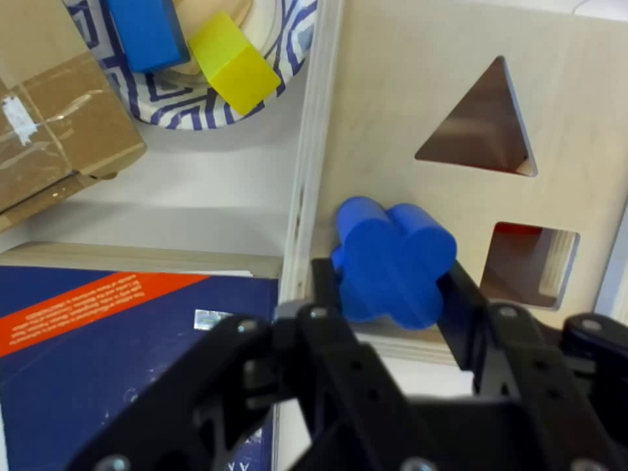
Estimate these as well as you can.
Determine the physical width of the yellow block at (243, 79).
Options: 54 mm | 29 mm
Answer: 29 mm
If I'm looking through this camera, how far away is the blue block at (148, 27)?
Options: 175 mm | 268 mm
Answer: 268 mm
